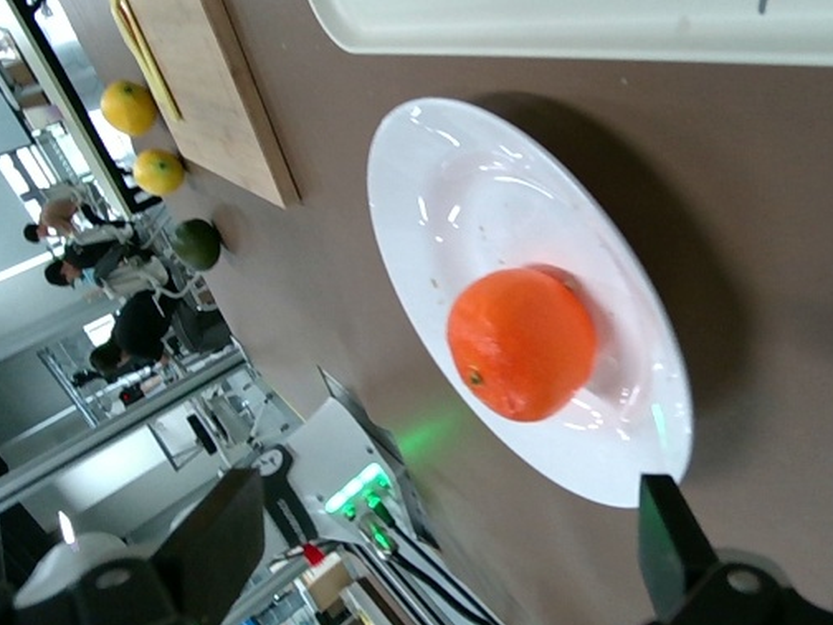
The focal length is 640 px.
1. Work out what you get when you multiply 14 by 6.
Multiplying 14 by 6 gives 84.
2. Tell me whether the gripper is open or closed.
It's open.
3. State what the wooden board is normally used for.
Cutting food on
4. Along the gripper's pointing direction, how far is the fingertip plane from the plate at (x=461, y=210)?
About 188 millimeters
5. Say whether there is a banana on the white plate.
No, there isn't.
